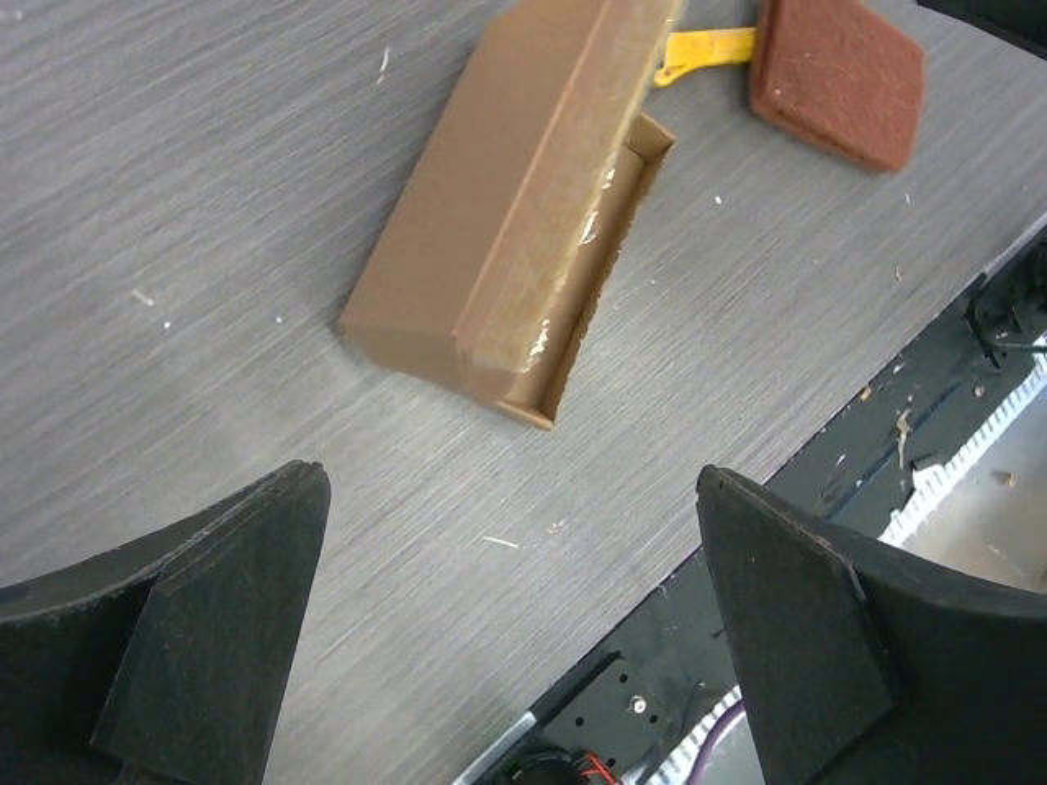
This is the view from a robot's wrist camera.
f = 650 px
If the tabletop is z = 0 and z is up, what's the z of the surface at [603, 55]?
about 15.8 cm
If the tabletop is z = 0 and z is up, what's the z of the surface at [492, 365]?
about 14.0 cm
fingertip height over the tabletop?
about 23.9 cm
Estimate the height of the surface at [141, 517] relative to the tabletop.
about 0.0 cm
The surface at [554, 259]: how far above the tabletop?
about 15.0 cm
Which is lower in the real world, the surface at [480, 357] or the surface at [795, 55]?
the surface at [795, 55]
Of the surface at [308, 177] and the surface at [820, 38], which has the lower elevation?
the surface at [308, 177]
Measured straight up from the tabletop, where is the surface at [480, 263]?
about 14.1 cm
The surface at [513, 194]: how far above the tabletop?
about 14.2 cm
